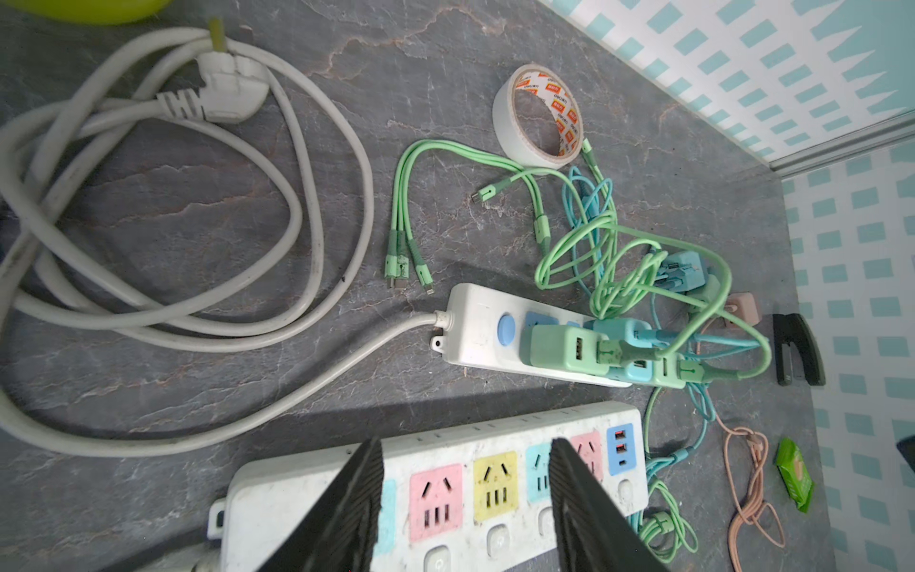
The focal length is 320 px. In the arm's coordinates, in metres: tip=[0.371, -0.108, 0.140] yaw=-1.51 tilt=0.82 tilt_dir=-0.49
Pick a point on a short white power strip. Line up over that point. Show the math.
Short white power strip: pixel (465, 515)
Spot straight below the gripper: (365, 401)
Gap right in the picture ~ 0.054 m
Gap up in the picture ~ -0.061 m
Picture right, in the arm's axes = (cos(yaw), sin(yaw)) = (cos(-1.51), sin(-1.51)) = (0.061, -0.998)
Picture up, in the arm's axes = (-sin(yaw), cos(yaw)) = (0.998, 0.061)
Move = gap right * picture right + gap up * picture up = 0.054 * (0.061, -0.998) + (-0.061) * (0.998, 0.061) = (-0.058, -0.058) m
Target = tip + move = (0.371, -0.108) + (-0.058, -0.058) = (0.313, -0.166) m
Distance to move = sqrt((-0.058)**2 + (-0.058)**2) = 0.082 m
Lined up before the move (within 0.02 m)? 0.082 >= 0.02, so no
